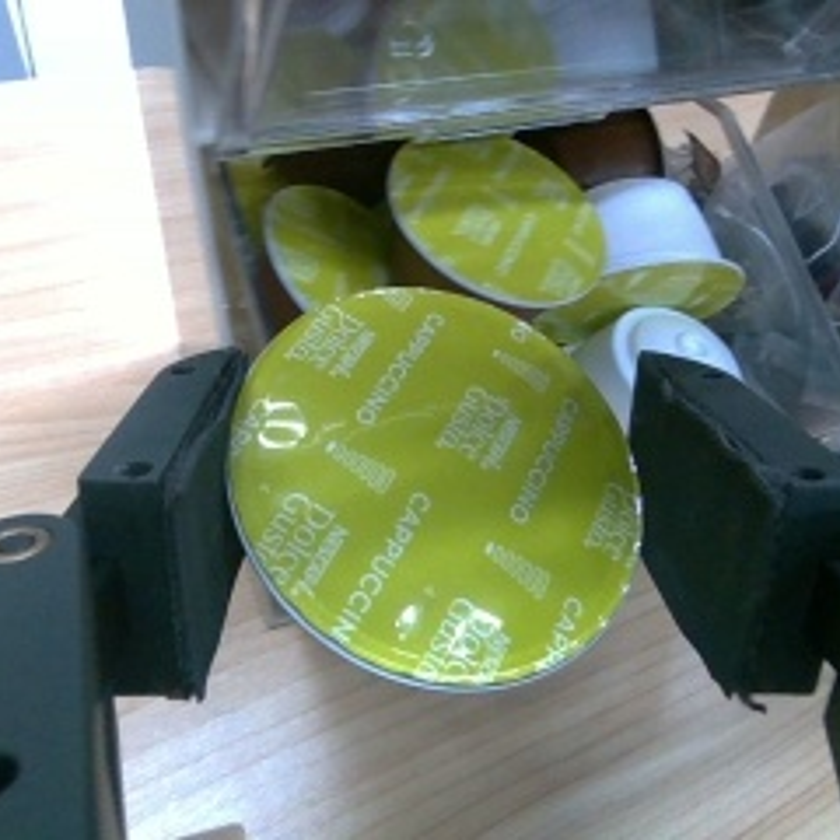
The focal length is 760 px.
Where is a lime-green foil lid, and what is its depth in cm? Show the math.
Location: (435, 488)
Opposite edges: (280, 335), (587, 642)
Apparent span = √((587 - 280)² + (642 - 335)²) = 434 px
True span ≈ 5.2 cm
Depth = focal length × true span / apparent span = 760 × 5.2 / 434 = 9.1 cm
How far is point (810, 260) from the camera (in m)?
0.227
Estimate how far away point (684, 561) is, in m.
0.092
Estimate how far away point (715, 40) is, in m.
0.166
